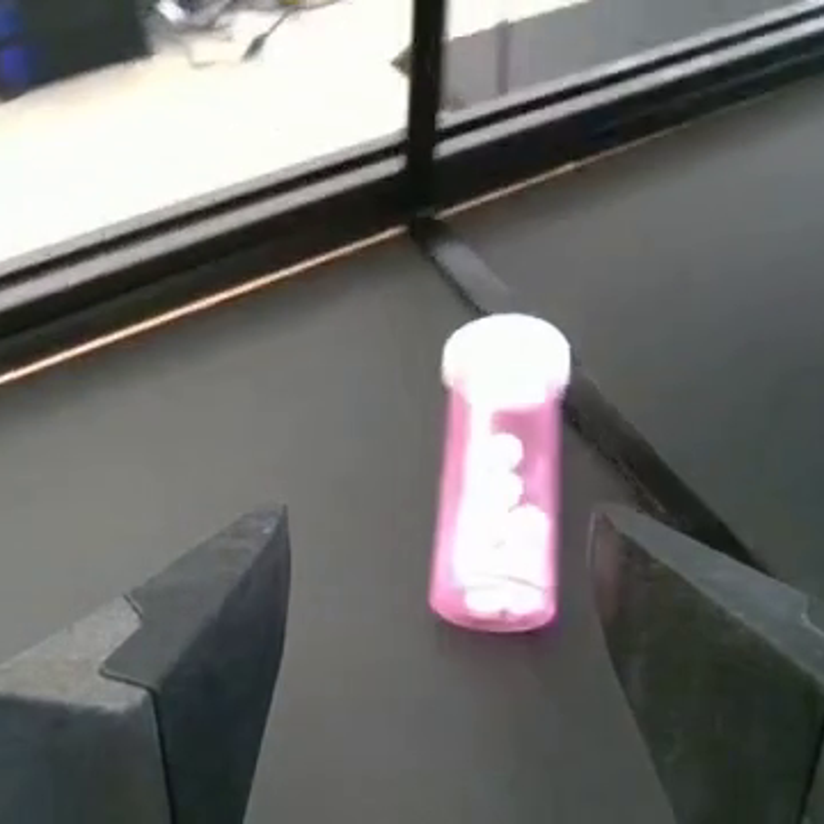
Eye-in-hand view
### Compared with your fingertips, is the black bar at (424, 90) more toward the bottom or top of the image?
Top.

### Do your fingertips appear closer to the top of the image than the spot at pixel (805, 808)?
Yes.

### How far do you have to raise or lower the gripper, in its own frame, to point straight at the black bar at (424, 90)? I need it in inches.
2.8 in up.

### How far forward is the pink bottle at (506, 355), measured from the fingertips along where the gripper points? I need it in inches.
2.3 in.

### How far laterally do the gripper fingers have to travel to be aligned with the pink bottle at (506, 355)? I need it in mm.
20 mm to the right.

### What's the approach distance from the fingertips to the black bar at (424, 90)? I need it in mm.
121 mm.

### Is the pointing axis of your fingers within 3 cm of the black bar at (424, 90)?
No.

